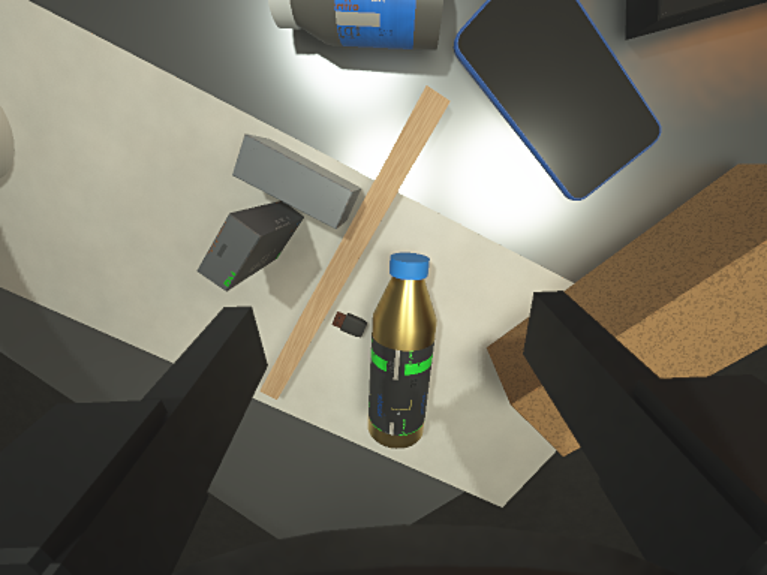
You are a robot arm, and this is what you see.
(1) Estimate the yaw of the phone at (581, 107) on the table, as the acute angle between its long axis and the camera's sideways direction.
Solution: Approx. 46°
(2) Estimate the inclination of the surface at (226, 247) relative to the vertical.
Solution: Approx. 90°
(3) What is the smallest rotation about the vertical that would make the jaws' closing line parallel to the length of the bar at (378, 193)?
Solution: Approx. 56°
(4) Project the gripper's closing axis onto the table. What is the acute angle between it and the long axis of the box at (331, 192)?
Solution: Approx. 30°
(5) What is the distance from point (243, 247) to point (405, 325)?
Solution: Approx. 12.1 cm
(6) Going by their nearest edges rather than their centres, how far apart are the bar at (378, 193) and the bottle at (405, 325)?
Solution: Approx. 2.2 cm
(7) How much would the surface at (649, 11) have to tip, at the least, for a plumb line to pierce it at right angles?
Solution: Approx. 90°
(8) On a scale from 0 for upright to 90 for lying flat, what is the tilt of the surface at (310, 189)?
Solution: Approx. 90°
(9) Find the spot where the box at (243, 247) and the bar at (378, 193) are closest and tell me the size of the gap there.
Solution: Approx. 3.7 cm
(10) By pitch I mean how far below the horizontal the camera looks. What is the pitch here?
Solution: Approx. 69°
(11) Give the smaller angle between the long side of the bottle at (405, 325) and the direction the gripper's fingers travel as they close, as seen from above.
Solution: Approx. 84°
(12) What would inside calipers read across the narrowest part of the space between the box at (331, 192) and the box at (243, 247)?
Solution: Approx. 0.9 cm
